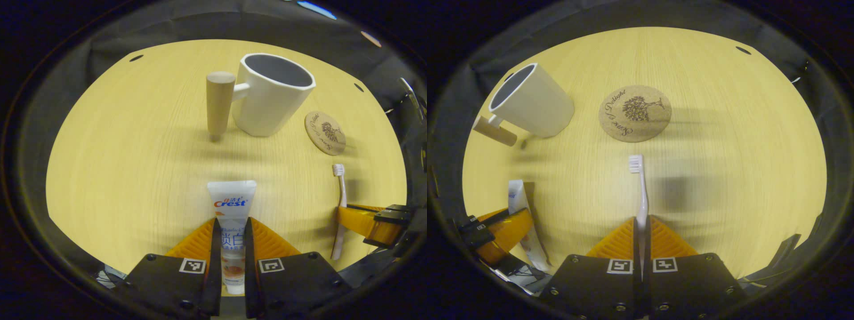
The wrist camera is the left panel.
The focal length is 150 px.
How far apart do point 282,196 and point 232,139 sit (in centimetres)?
9.8

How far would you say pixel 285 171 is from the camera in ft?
0.509

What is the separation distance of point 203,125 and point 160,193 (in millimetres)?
109

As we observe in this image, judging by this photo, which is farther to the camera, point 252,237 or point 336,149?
point 336,149

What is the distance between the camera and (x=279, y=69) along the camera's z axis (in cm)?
12.4

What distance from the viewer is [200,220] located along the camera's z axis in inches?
5.53

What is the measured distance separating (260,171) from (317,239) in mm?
135

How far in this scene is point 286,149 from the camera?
0.543 feet

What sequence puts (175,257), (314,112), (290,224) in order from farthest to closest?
1. (314,112)
2. (290,224)
3. (175,257)

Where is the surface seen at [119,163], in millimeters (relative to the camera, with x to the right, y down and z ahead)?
(-133, 4, 168)

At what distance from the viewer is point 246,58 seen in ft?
0.349

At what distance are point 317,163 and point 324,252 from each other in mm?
150

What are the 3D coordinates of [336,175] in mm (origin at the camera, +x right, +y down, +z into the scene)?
(173, 25, 145)

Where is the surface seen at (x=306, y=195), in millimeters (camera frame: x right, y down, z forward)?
(112, 50, 142)

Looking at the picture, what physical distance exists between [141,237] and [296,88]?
234mm

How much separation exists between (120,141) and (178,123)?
95 millimetres

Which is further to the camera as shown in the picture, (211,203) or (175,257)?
(211,203)

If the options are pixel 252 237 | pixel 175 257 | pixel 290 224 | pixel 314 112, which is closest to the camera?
pixel 175 257

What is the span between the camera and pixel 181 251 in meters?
0.080

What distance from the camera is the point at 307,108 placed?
0.190 metres

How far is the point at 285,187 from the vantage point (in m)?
0.148

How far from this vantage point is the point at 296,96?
0.311 feet

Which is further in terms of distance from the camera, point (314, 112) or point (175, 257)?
point (314, 112)
